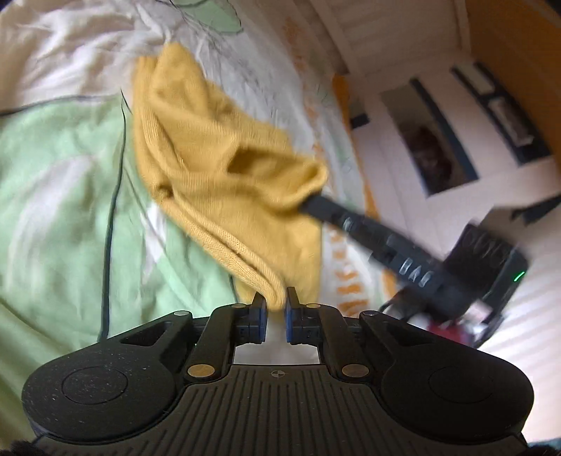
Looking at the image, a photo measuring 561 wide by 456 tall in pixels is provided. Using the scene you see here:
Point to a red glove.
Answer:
(445, 330)

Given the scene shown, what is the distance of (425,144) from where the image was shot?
1.072m

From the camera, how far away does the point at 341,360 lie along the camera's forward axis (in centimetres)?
6.4

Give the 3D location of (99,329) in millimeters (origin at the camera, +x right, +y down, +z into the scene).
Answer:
(-91, 49, 107)

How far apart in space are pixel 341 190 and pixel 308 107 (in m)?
0.244

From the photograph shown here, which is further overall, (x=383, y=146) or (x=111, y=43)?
(x=383, y=146)

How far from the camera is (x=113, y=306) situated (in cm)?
11.8

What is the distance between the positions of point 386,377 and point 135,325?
5.06 inches

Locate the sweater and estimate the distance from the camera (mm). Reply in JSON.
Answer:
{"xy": [217, 168], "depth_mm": 153}

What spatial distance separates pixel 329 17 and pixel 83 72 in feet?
4.147

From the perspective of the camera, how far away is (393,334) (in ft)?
0.261

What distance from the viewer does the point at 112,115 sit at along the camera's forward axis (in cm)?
14.3

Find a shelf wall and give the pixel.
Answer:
(438, 140)

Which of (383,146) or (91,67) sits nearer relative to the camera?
(91,67)

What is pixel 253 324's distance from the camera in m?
0.096

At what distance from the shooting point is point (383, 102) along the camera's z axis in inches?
45.87

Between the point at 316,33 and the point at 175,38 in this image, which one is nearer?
the point at 175,38

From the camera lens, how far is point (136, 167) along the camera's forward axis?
0.496ft

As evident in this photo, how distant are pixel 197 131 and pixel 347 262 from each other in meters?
0.402

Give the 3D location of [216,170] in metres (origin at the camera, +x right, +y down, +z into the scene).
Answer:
(-0.035, -0.039, 0.152)
